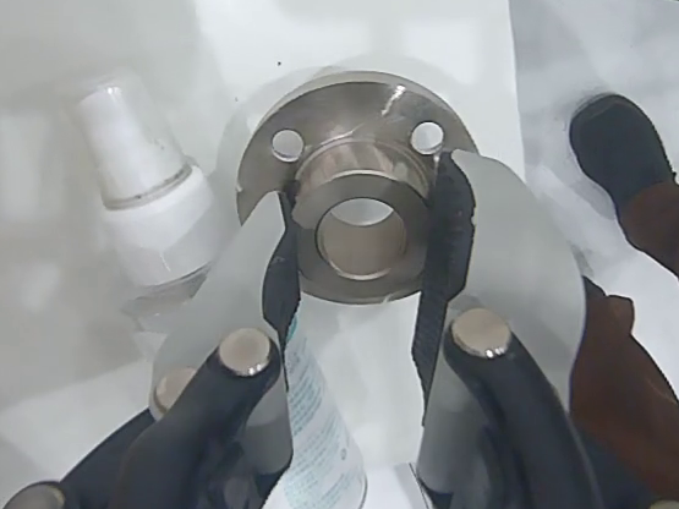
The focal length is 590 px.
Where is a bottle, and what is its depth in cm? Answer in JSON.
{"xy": [160, 208], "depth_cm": 14.1}
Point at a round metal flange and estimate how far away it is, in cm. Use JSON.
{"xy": [350, 146], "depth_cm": 12.6}
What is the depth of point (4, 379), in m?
0.182
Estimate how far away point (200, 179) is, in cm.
14.8
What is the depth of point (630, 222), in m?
0.800
